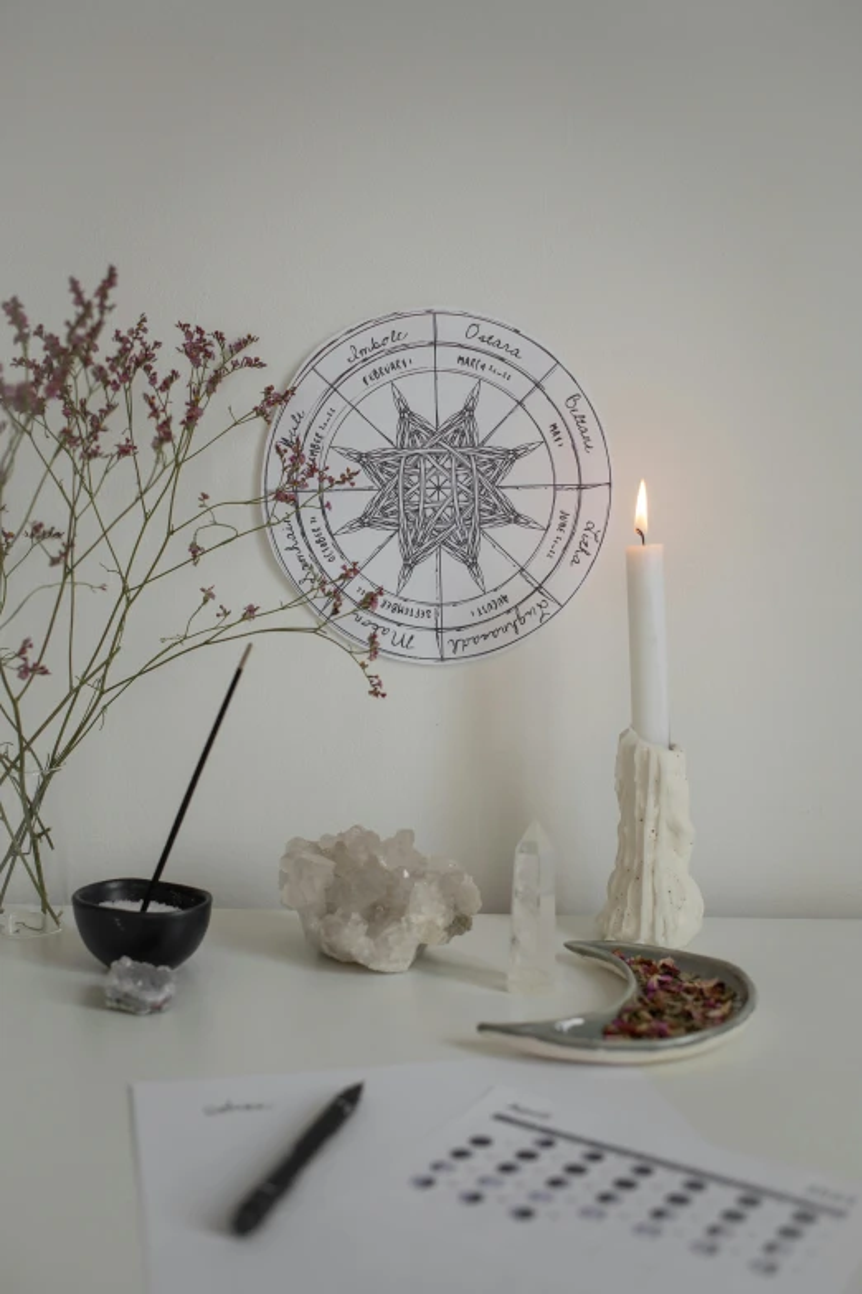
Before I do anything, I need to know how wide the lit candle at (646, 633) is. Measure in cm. 2.2 centimetres.
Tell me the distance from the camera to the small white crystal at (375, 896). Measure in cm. 105.3 centimetres.
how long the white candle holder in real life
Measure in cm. 12.0 centimetres.
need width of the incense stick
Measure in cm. 0.4 centimetres.
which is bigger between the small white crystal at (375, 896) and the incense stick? The incense stick.
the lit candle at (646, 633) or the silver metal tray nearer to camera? The silver metal tray.
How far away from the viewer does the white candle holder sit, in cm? 108.6 centimetres.
